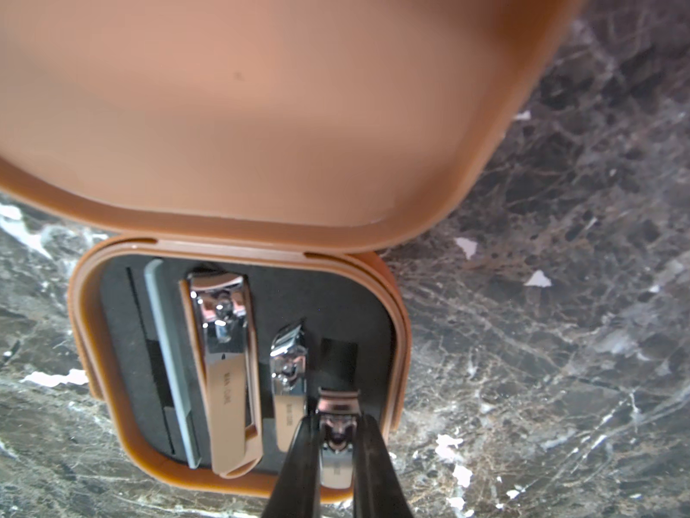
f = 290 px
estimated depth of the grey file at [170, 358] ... 98 mm
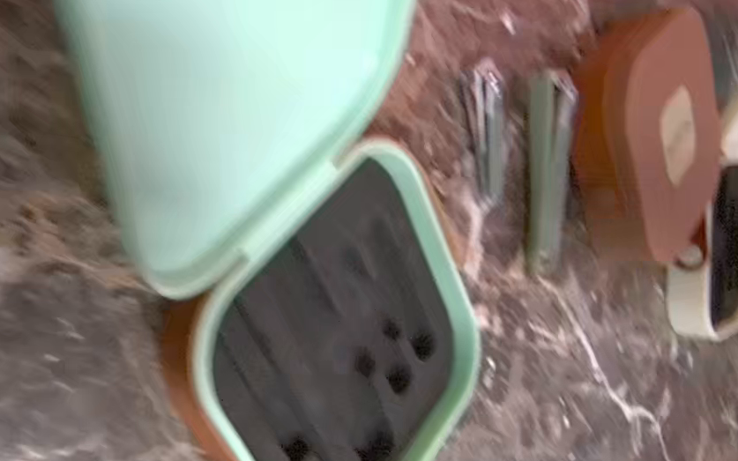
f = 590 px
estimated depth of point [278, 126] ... 153 mm
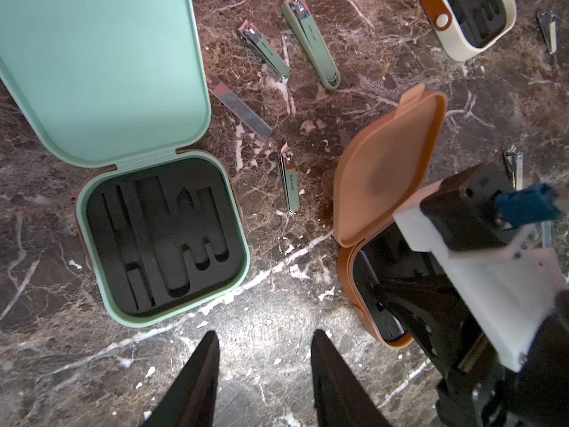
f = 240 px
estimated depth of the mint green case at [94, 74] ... 130 mm
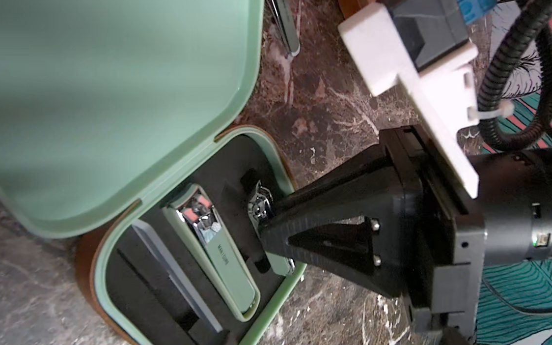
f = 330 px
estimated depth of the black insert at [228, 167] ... 186 mm
